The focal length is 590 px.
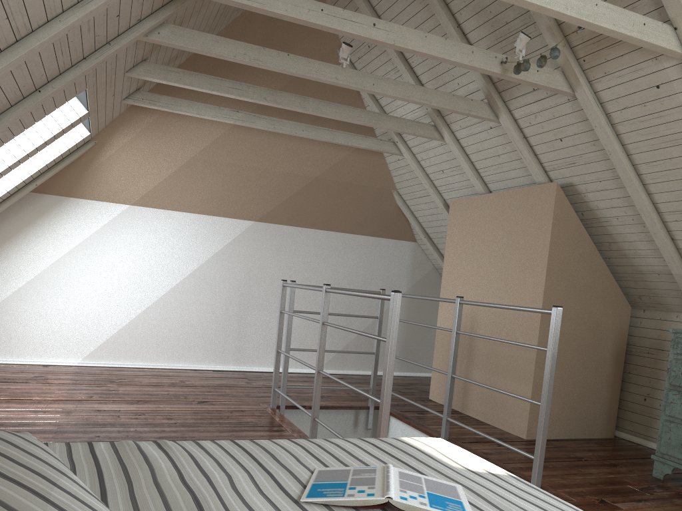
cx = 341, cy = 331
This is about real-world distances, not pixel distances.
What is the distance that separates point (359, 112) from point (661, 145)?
179 centimetres

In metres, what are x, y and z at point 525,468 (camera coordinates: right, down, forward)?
(0.92, 0.69, 2.93)

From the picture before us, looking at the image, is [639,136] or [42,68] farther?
[639,136]

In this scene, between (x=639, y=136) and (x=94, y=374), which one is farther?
(x=94, y=374)

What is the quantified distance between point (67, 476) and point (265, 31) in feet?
12.6

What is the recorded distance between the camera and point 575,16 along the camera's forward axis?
2.13 meters

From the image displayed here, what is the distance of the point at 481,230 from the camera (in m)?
4.08

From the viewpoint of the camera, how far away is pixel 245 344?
510 cm

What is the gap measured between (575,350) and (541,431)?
3.88 feet

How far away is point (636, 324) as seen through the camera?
150 inches

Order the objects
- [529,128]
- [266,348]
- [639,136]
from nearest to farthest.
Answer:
[639,136] → [529,128] → [266,348]

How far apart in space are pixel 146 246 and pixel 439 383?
2571mm

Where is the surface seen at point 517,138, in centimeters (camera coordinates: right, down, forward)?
(104, -113, 344)

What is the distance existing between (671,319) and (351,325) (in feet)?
8.80

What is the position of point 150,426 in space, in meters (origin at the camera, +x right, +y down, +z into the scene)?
(-1.00, 0.50, 3.07)

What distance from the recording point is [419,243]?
5.58m

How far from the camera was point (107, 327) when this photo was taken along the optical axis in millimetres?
4666

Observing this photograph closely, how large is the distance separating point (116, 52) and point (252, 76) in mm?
1684

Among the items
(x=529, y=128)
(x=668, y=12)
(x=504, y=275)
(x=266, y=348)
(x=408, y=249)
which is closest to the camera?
(x=668, y=12)

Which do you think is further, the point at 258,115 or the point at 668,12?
the point at 258,115

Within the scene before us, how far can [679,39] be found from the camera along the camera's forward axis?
2324 millimetres

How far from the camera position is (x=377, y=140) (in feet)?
14.7

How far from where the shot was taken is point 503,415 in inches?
148
